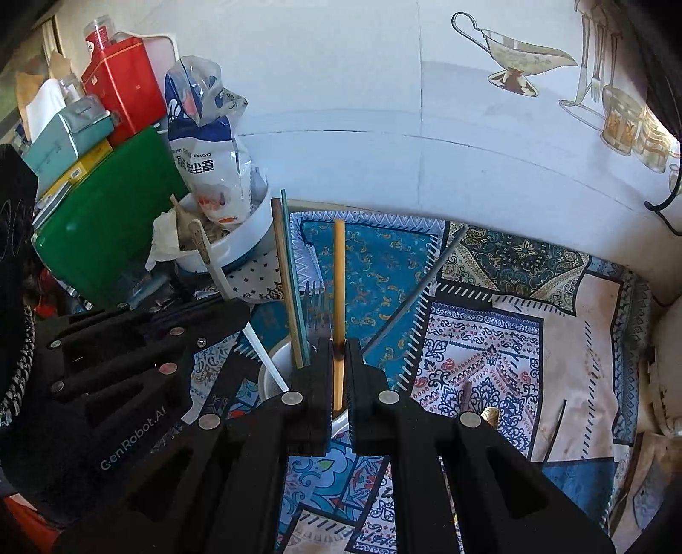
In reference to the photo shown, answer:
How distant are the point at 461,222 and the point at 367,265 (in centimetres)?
15.2

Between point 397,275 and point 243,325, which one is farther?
point 397,275

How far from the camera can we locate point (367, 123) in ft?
0.903

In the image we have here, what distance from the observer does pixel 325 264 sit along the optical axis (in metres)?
0.395

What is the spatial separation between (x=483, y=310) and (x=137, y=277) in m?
0.527

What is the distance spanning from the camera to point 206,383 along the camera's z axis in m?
0.305

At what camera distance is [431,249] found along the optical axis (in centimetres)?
37.4

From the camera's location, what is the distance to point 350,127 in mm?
286

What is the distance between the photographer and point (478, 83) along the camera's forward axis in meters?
0.179

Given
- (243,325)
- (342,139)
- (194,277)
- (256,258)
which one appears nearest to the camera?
(243,325)

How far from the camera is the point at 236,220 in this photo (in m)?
0.319

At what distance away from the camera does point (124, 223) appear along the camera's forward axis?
32.2cm

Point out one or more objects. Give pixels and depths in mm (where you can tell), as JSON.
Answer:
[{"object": "grey fork", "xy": [317, 307]}, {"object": "round white holder cup", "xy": [277, 375]}, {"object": "grey chopstick", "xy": [420, 289], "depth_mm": 337}, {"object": "teal chopstick", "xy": [293, 282], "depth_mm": 205}, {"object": "patterned blue cloth", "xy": [384, 264], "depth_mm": 377}, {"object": "yellow wooden chopstick", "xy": [339, 272], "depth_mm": 131}]

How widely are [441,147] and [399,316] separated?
0.214 metres

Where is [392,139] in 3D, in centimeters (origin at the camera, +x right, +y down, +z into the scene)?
(7.1, -17.2, 28.1)

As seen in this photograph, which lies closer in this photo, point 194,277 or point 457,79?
point 457,79

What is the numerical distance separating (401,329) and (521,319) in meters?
0.172

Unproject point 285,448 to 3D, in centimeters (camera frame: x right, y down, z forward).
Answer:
(-1.4, 4.7, 6.3)
